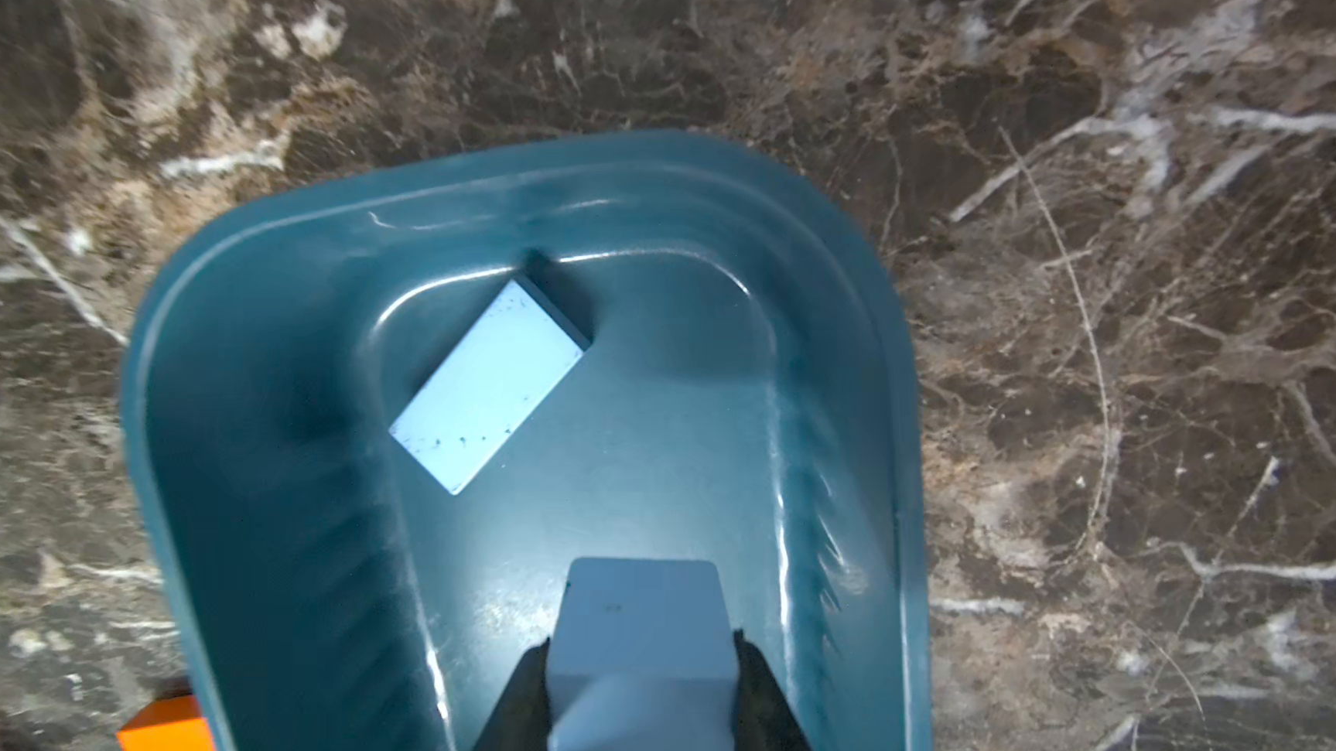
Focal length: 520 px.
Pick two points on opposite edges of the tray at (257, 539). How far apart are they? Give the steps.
Physical span ≈ 16.3 cm
Edges: (138, 499), (919, 474)
Span in pixels = √((919 - 138)² + (499 - 474)²) = 781 px
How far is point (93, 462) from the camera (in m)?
0.192
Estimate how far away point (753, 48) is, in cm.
14.5
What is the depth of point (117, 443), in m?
0.190
